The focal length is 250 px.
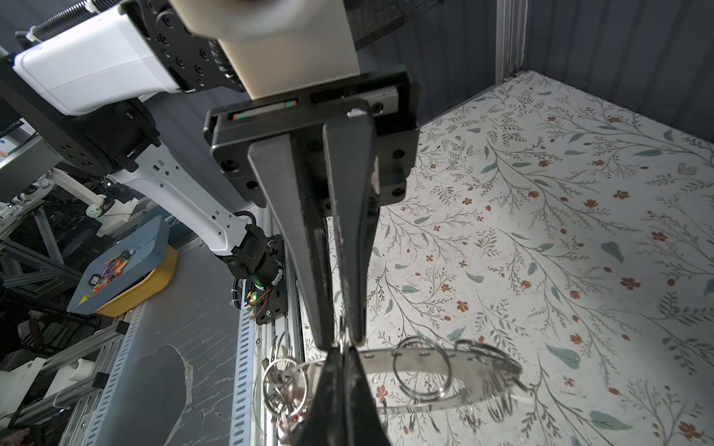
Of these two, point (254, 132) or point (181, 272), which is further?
point (181, 272)

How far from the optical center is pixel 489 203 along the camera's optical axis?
0.468 m

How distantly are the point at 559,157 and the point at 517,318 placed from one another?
0.310 m

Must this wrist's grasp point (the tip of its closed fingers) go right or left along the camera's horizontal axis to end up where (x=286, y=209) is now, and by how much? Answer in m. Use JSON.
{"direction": "left", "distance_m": 0.021}

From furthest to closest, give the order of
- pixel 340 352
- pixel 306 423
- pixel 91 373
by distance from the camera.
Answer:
1. pixel 91 373
2. pixel 340 352
3. pixel 306 423

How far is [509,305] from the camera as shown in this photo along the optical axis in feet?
1.174

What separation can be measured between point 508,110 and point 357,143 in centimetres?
66.3

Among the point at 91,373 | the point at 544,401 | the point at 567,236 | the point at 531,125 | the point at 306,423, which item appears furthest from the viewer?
the point at 91,373

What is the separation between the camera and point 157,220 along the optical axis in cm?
76.9

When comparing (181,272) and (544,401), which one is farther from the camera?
(181,272)

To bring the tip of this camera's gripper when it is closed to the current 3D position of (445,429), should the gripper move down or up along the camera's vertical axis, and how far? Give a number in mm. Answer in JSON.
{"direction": "down", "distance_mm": 194}

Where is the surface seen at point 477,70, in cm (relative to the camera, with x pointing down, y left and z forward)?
(-39.1, -37.8, 71.0)

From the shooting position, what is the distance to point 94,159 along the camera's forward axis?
301mm

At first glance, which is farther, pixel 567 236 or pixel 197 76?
pixel 567 236

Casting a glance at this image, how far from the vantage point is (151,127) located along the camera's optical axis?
343 millimetres

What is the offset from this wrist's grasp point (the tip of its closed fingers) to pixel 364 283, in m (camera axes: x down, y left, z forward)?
(-0.027, -0.009, 0.002)

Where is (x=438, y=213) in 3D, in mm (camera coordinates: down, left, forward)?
(-7, -190, 501)

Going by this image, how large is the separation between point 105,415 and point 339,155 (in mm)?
789

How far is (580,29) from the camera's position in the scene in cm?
51.0

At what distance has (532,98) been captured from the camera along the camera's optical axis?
585 mm

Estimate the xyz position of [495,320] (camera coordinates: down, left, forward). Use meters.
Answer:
(0.138, -0.214, 0.354)

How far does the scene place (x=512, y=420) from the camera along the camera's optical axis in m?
0.289

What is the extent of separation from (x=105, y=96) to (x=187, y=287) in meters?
0.559

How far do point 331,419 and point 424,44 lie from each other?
2.503 feet

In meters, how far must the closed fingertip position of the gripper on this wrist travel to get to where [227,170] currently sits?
0.092

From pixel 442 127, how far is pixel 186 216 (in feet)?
2.004

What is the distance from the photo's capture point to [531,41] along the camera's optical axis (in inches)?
24.65
